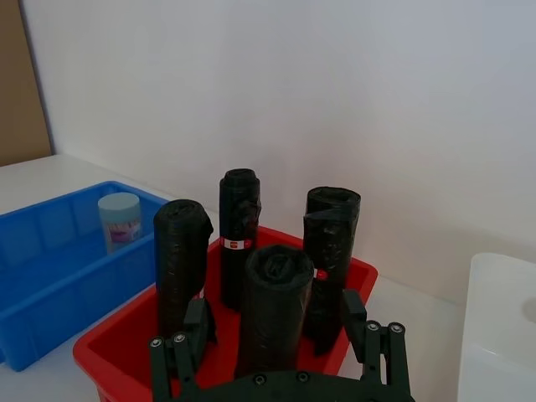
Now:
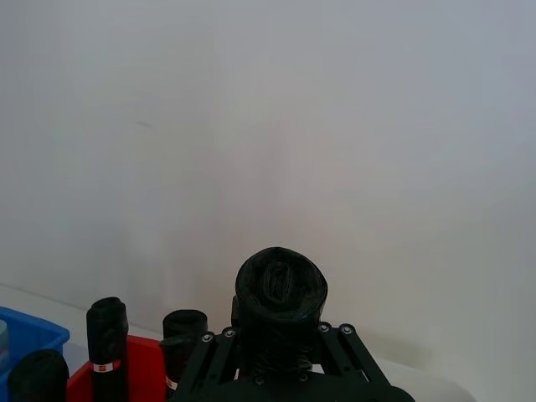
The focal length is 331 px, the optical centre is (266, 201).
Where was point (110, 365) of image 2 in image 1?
[242, 243]
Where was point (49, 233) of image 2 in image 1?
[171, 125]
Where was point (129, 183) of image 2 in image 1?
[256, 61]
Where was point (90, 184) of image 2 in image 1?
[213, 66]
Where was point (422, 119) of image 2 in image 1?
out of view
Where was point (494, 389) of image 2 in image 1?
out of view
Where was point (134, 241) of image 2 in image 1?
[257, 131]
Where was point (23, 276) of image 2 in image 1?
[147, 171]
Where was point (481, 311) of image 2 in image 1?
out of view
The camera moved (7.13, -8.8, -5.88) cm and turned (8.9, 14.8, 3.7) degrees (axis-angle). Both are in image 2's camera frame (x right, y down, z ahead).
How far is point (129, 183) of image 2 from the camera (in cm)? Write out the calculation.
Same point in image 1: (256, 61)
Lens distortion: small
With the camera's turn undone = (256, 61) rotated by (-8.9, -14.8, -3.7) degrees = (163, 117)
Disparity in y = 117 − 183 = -66 px
Pixels from centre = 117 − 201 = -84 px
Depth = (focal length × move down − pixels from centre × move ahead) / disparity = (331 × (-8.8) − (-84) × (-5.88)) / (-66) = (-2912.8 − 493.92) / (-66) = -3406.72 / (-66) = 51.6 cm
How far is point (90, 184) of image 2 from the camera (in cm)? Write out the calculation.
Same point in image 1: (213, 66)
Lens distortion: small
With the camera's turn undone = (213, 66) rotated by (-8.9, -14.8, -3.7) degrees = (117, 121)
Disparity in y = 121 − 184 = -63 px
Pixels from centre = 121 − 201 = -80 px
Depth = (focal length × move down − pixels from centre × move ahead) / disparity = (331 × (-8.8) − (-80) × (-5.88)) / (-63) = (-2912.8 − 470.4) / (-63) = -3383.2 / (-63) = 53.7 cm
